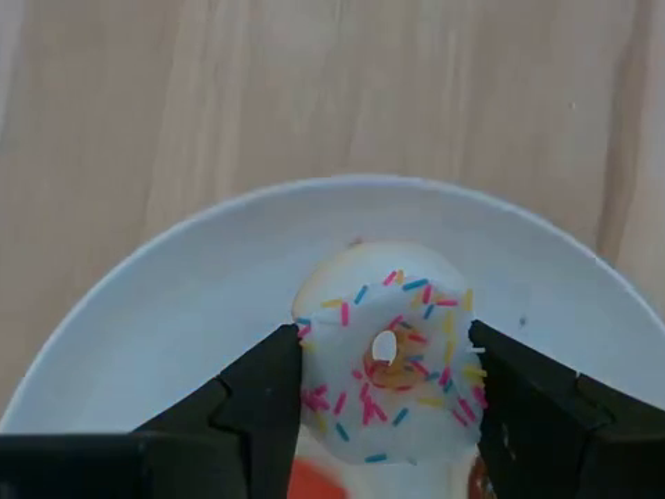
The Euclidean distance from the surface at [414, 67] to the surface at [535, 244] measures 0.07 metres.
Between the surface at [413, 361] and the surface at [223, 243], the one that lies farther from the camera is the surface at [223, 243].
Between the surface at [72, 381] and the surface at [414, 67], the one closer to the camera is the surface at [72, 381].
